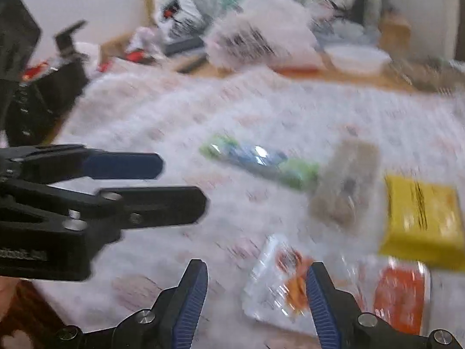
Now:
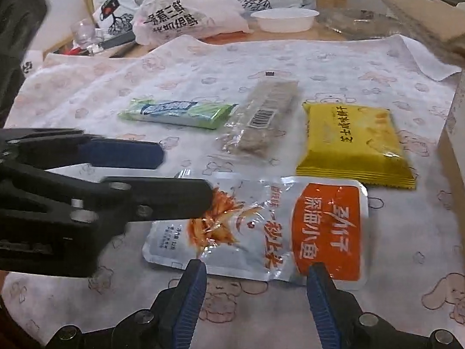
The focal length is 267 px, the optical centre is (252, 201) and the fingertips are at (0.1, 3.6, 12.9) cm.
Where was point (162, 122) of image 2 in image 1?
[247, 167]
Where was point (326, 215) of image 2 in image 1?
[399, 295]
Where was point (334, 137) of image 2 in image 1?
[413, 220]
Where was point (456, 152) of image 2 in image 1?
out of view
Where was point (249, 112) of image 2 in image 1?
[337, 177]
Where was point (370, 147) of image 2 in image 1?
[439, 230]
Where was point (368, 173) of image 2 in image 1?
[434, 256]
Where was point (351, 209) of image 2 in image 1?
[419, 291]
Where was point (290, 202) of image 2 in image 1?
[373, 280]
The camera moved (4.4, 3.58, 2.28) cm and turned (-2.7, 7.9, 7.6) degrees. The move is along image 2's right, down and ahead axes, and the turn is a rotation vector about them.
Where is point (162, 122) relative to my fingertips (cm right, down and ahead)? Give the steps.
Same point in image 1: (247, 167)
Lens distortion: too large to triangulate
Depth by eye ≈ 25.3 cm
Right of the camera ≈ -9.2 cm
Down from the camera ≈ -8.1 cm
Offset = (right, down, depth) - fingertips = (-9.2, -8.1, 25.3) - (0.1, 3.6, 12.9) = (-9.3, -11.7, 12.4) cm
Would closing now pinch that exact spot? no
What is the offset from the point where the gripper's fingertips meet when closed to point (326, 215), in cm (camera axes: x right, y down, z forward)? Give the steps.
Same point in image 1: (399, 295)
Lens distortion: too large to triangulate
Depth by eye ≈ 14.5 cm
Right of the camera ≈ 4.2 cm
Down from the camera ≈ 0.8 cm
Offset = (right, down, depth) - fingertips = (4.2, 0.8, 14.5) - (0.1, 3.6, 12.9) = (4.1, -2.8, 1.6) cm
Would closing now pinch that exact spot? no
